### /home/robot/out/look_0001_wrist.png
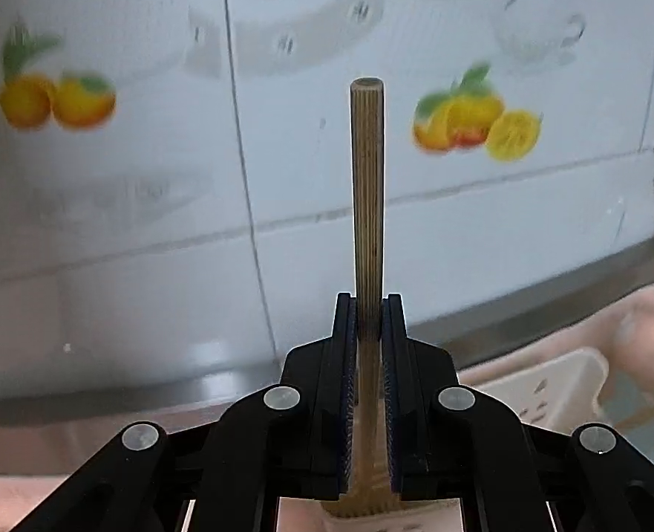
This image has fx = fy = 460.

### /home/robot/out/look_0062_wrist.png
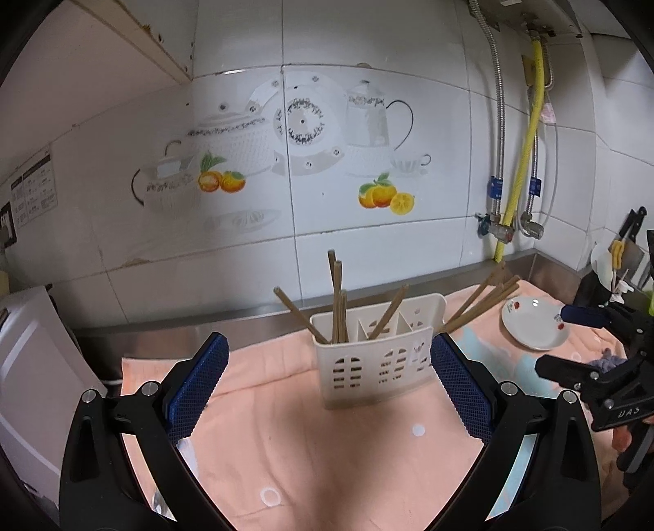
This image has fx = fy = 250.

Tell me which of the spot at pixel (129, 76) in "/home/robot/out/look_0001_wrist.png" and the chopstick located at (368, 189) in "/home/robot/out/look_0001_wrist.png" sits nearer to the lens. The chopstick located at (368, 189) in "/home/robot/out/look_0001_wrist.png"
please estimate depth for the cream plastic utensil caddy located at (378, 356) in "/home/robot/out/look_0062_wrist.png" Approx. 29.2 centimeters
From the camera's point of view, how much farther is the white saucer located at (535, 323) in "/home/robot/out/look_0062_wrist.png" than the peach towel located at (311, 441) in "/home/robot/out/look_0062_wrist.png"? Approx. 14.1 centimeters
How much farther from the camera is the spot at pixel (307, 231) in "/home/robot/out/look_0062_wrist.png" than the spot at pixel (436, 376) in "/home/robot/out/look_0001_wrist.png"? 27.3 centimeters
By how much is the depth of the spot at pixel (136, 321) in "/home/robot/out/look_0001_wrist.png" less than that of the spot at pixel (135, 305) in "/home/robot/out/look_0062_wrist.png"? 5.5 centimeters
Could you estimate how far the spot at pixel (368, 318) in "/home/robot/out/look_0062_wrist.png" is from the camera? Approx. 34.4 centimeters
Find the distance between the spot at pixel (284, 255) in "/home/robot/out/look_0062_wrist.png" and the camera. Approx. 37.1 centimeters
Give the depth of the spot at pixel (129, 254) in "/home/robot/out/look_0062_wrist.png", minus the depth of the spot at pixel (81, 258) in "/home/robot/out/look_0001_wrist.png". 5.7 centimeters
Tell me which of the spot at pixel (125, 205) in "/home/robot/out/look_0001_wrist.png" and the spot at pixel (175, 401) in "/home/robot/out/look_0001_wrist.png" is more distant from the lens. The spot at pixel (175, 401) in "/home/robot/out/look_0001_wrist.png"
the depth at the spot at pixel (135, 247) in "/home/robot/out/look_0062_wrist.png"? Approx. 29.7 centimeters
